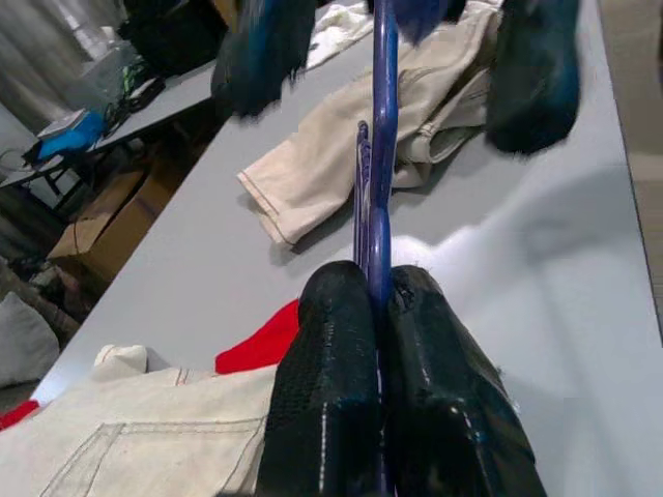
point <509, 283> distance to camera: 33.2 cm
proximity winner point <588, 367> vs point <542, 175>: point <588, 367>
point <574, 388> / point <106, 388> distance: 35.9 cm
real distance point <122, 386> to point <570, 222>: 39.8 cm
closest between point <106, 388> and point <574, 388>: point <574, 388>
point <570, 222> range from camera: 34.3 cm
